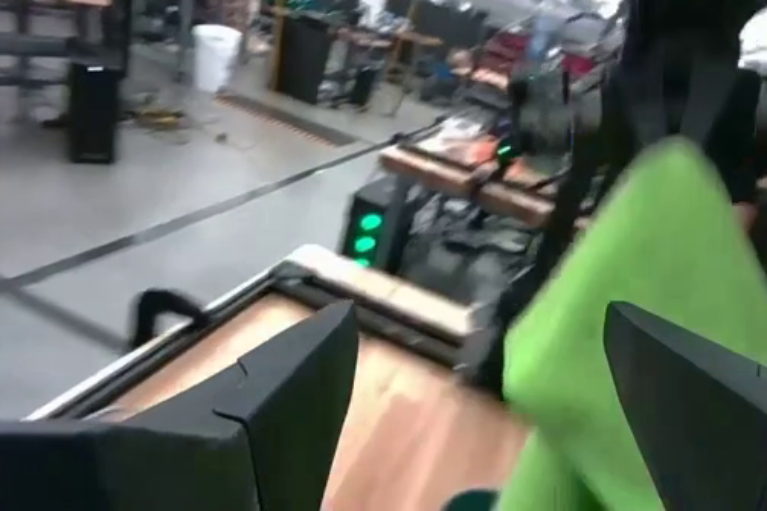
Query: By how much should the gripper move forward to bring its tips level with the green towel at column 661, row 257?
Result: 7.0 centimeters
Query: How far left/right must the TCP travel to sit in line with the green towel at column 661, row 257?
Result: 6.9 centimeters right
